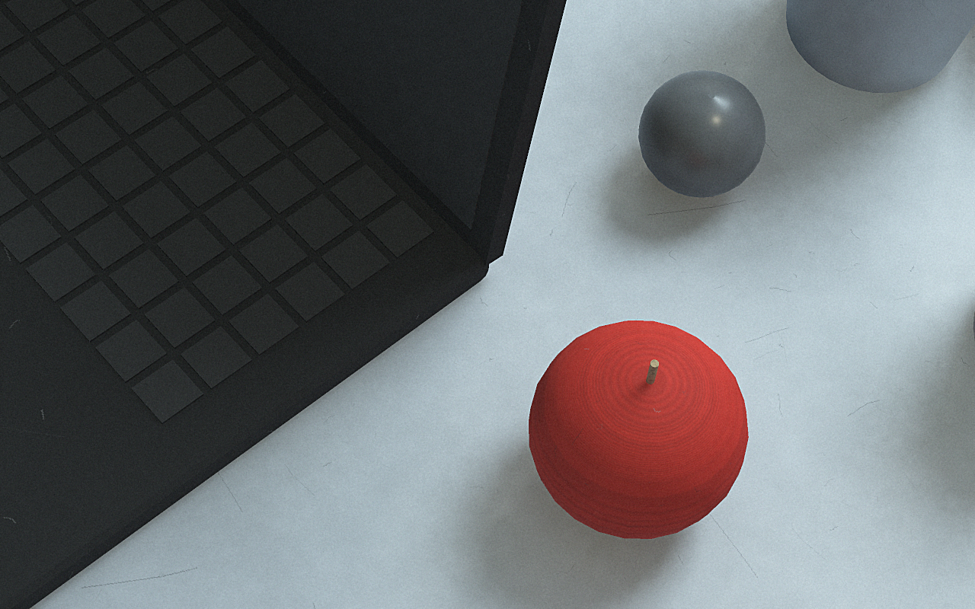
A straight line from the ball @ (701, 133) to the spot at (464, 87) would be 0.089 metres long.
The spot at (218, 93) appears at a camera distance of 0.673 metres.
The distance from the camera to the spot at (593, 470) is 0.567 metres.
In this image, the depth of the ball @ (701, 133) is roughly 0.643 metres.
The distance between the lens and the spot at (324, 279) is 0.637 metres.
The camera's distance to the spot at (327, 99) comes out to 0.671 metres.
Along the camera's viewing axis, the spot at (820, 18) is 0.681 metres out.
